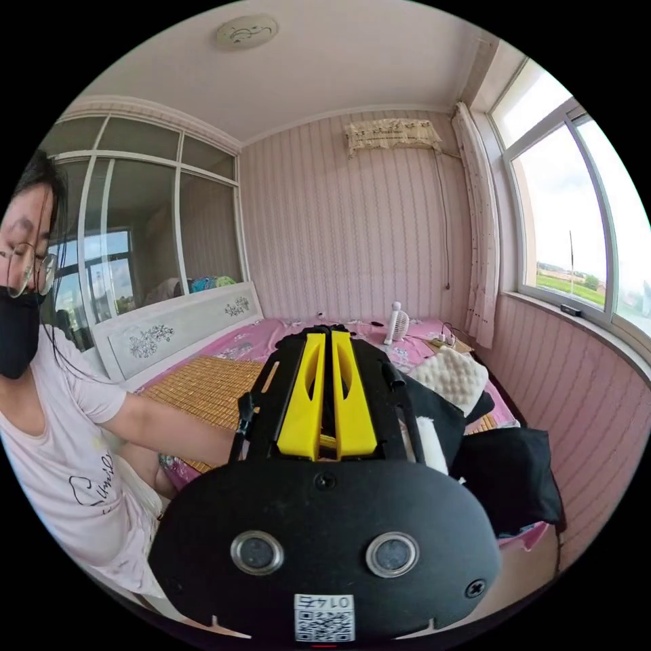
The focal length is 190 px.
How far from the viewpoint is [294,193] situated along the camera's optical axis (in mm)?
1945

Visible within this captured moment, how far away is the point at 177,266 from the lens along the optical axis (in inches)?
61.35

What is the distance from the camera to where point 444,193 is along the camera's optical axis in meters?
1.556

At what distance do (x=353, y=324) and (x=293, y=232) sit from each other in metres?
1.344

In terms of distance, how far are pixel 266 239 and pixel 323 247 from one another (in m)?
0.784

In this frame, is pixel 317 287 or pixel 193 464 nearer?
pixel 193 464

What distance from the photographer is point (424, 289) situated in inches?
80.71

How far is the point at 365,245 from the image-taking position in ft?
6.645

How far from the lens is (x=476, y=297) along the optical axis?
1.781 metres

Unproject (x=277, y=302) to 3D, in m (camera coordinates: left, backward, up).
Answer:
(0.673, -2.566, 0.425)

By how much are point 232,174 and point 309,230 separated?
1.438 metres

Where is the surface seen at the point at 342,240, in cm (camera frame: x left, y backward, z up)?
(-18.4, -206.4, 107.4)

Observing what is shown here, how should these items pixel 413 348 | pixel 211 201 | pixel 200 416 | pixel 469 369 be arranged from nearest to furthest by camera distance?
pixel 469 369, pixel 200 416, pixel 413 348, pixel 211 201

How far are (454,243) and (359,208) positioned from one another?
117.0cm

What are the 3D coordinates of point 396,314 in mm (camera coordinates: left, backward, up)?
(-557, -1449, 147)

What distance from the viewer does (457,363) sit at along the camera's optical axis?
0.562 meters

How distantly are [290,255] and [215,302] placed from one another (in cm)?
107.0

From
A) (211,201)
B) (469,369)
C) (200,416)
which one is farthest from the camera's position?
(211,201)

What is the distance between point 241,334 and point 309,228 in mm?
1496

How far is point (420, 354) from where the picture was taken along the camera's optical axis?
1.334 m

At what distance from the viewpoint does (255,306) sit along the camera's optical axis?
256.5cm

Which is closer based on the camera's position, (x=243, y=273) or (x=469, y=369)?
(x=469, y=369)

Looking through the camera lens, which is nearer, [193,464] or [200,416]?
[193,464]
